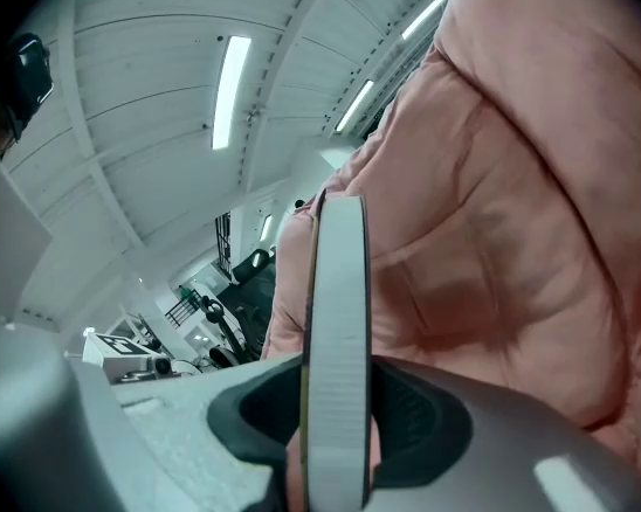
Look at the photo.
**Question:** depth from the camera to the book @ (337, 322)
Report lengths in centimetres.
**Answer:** Maybe 8.2 centimetres.

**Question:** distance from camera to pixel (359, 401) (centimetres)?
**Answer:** Roughly 6.3 centimetres from the viewpoint.

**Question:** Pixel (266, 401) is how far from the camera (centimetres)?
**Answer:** 5.9 centimetres, roughly.

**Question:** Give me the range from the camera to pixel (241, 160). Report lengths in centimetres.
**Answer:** Roughly 287.4 centimetres.

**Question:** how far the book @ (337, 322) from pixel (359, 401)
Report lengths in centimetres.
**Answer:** About 3.9 centimetres apart.

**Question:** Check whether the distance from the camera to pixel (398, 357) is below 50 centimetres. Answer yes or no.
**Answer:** yes

